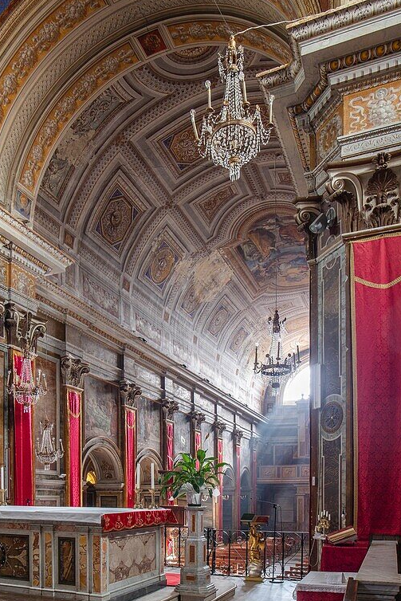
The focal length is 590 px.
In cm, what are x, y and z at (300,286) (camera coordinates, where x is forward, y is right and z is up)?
(2384, 398, 55)

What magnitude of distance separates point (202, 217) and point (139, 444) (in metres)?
6.94

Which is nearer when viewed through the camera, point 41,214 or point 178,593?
point 178,593

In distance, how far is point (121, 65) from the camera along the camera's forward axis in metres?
12.0

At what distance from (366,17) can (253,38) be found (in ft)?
15.7

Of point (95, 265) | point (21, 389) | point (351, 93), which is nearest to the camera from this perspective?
point (351, 93)

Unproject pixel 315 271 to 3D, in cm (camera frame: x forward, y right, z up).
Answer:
(757, 145, 37)

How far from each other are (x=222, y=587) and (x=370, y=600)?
5.40 metres

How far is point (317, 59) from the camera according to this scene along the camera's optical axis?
22.3 ft

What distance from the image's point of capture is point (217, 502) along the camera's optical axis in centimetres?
2270

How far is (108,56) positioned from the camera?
1168 cm

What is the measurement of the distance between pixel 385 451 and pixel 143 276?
41.1ft

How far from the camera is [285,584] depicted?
348 inches

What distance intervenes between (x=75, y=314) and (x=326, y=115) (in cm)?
856

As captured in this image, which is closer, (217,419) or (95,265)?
(95,265)

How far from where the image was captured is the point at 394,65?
645 cm

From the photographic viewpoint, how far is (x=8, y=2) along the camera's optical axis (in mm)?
10506

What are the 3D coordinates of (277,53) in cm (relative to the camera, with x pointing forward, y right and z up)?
(1034, 131, 424)

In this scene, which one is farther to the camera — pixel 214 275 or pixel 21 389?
pixel 214 275

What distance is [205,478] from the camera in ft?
25.6

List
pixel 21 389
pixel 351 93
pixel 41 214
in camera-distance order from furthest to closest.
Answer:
pixel 41 214
pixel 21 389
pixel 351 93

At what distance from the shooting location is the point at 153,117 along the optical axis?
13.9 m

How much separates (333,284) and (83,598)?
14.6 ft
